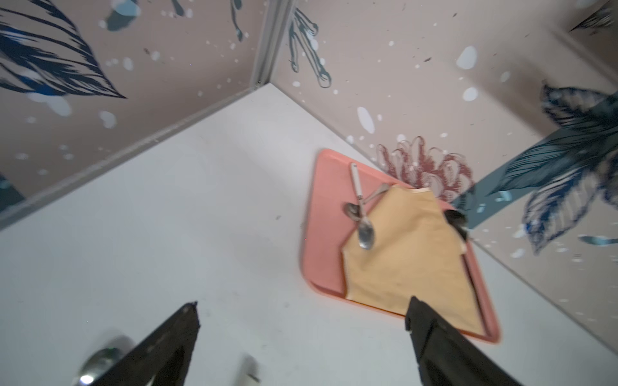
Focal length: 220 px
How far away does point (376, 323) sit from the point where this was shot, in cm?
=> ~31 centimeters
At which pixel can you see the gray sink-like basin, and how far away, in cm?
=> I can't see the gray sink-like basin here.
distance from camera to the tray near (329, 200), in cm?
=> ~39 centimeters
camera to point (81, 41) distance pls
Give it in cm.
=> ~23 centimeters
